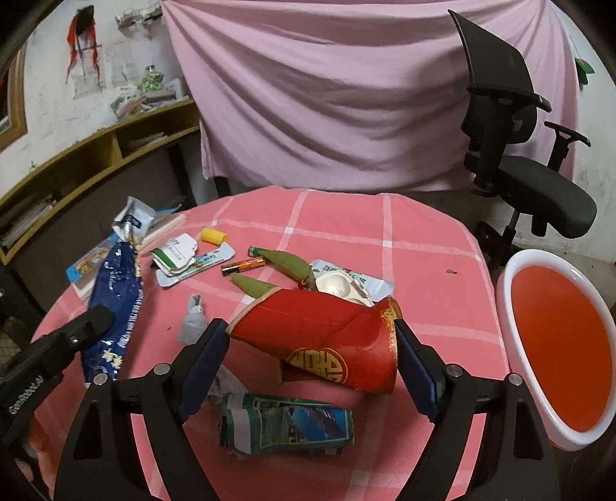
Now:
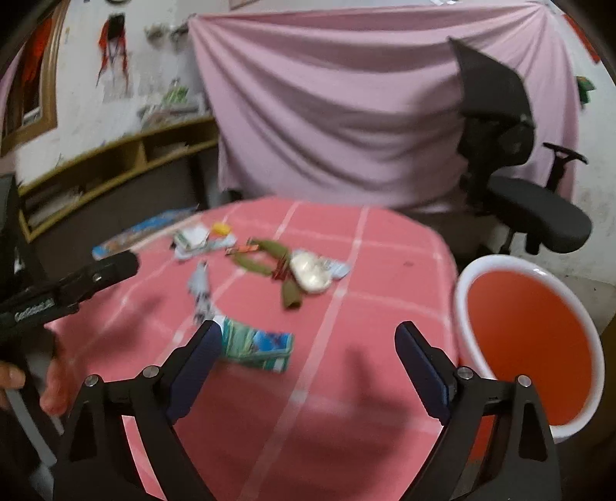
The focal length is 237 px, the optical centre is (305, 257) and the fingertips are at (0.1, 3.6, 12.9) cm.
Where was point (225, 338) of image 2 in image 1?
[254, 427]
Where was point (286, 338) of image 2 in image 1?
[343, 420]
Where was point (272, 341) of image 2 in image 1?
[321, 424]
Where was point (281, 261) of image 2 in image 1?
[301, 283]
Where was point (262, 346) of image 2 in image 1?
[307, 431]
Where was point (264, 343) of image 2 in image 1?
[310, 428]
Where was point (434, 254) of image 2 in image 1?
[474, 256]
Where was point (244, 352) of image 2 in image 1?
[282, 440]
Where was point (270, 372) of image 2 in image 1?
[321, 455]
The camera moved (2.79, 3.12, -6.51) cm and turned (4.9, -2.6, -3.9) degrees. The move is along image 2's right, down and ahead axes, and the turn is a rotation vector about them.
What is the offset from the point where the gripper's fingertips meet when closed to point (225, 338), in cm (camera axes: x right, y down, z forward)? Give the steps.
Match in image 1: (254, 427)
Lens distortion: too large to triangulate
Depth ≈ 15.0 cm
Right of the camera ≈ -5.5 cm
Down from the camera ≈ 5.6 cm
From the fingertips = (right, down, depth) - fingertips = (-5.5, 5.6, 15.0) - (0.1, 3.6, 12.9) = (-5.6, 2.0, 2.1) cm
Would closing now pinch that exact spot? no
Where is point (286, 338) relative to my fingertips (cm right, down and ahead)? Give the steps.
Match in image 1: (343, 420)
Lens distortion: too large to triangulate
Depth ≈ 14.6 cm
Right of the camera ≈ -1.2 cm
Down from the camera ≈ 5.2 cm
From the fingertips = (right, down, depth) - fingertips = (-1.2, 5.2, 14.6) - (0.1, 3.6, 12.9) = (-1.3, 1.6, 1.7) cm
Would closing now pinch that exact spot? no
